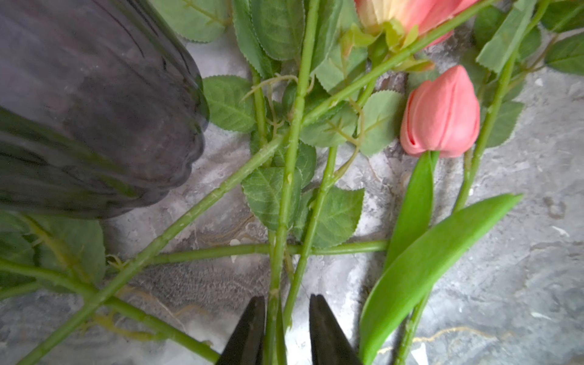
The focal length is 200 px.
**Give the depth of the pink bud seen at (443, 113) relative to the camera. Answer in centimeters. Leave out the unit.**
10.2

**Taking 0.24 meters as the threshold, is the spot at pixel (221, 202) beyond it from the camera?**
No

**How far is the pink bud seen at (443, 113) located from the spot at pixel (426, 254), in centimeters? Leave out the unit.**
6.7

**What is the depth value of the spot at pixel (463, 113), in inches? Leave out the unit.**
4.0

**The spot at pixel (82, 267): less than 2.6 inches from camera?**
No

